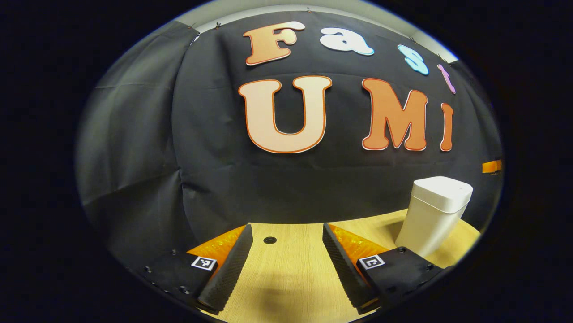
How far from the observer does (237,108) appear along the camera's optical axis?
0.537m

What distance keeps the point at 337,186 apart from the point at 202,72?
2.657 feet

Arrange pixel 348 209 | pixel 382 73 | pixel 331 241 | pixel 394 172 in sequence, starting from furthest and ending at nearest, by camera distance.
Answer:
pixel 348 209
pixel 394 172
pixel 382 73
pixel 331 241

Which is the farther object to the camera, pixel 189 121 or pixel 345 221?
pixel 345 221

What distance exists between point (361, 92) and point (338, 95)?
9.6cm

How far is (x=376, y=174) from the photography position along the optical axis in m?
0.522

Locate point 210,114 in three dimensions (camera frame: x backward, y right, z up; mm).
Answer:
(-496, -310, 229)

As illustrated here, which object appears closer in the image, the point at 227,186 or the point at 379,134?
the point at 379,134

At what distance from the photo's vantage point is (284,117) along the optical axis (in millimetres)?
512

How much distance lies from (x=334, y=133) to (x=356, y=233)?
0.507 metres

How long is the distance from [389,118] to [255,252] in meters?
0.810

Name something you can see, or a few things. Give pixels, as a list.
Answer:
- bin [432, 215]

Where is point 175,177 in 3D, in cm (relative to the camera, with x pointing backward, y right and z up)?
(-42.1, -41.7, -5.7)

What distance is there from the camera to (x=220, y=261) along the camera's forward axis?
2.86 inches

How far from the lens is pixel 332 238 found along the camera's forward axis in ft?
0.355

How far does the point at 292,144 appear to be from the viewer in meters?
0.522

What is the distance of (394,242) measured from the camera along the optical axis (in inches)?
15.48

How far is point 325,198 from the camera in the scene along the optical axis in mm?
589
